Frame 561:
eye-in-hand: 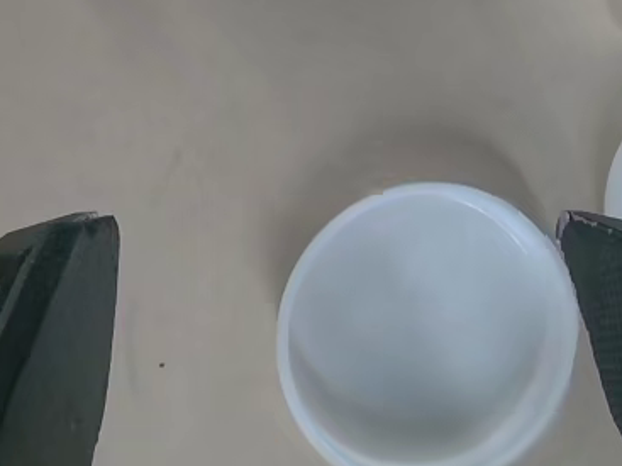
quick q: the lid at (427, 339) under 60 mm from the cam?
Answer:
No.
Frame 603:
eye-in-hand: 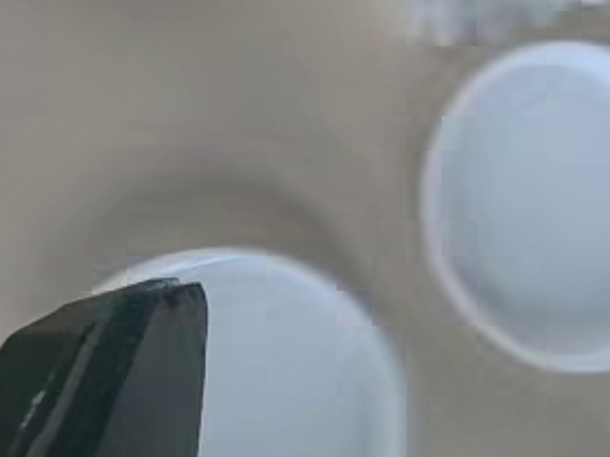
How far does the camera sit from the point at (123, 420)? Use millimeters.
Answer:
About 72 mm.
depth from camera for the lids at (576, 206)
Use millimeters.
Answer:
About 181 mm.
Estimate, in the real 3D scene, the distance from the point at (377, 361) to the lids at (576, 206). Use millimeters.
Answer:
About 55 mm.
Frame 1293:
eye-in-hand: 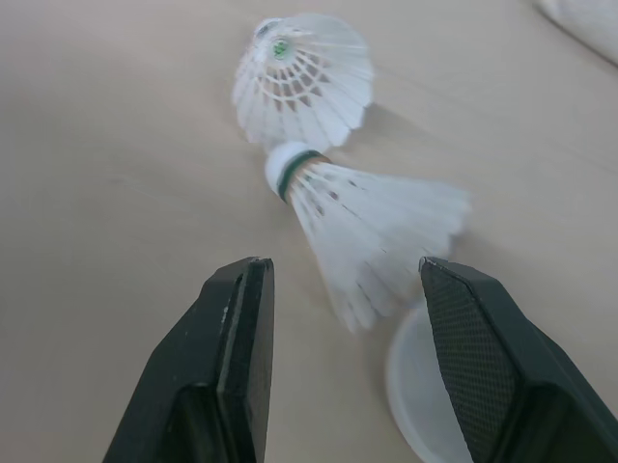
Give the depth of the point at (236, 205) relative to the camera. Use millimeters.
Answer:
About 163 mm.
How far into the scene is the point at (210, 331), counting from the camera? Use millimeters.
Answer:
About 65 mm.
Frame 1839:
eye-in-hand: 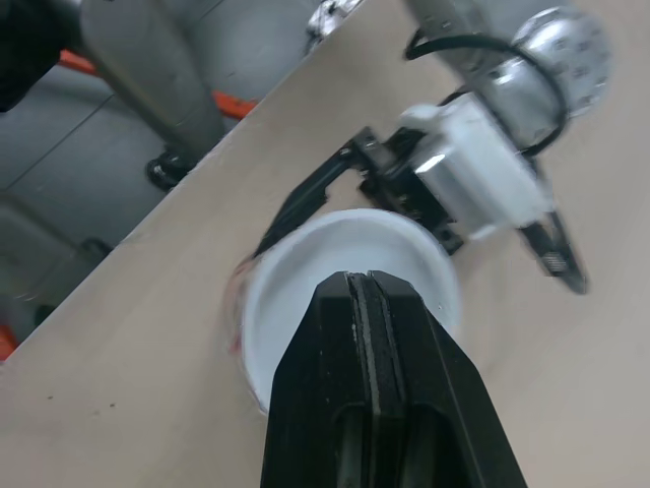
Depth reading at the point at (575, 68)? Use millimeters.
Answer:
About 182 mm.
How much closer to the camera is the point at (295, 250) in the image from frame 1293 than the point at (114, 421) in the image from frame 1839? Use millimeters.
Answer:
79 mm.
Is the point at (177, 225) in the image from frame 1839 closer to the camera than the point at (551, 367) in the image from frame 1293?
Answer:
No.
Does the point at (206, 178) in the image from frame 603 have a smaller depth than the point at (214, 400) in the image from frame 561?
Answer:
No.
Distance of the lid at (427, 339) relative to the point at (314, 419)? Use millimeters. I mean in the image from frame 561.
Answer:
About 30 mm.
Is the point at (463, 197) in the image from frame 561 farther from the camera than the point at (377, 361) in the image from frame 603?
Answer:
No.
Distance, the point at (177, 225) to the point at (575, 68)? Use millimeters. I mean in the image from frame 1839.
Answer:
About 230 mm.
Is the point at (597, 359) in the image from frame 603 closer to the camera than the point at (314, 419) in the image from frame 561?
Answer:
No.
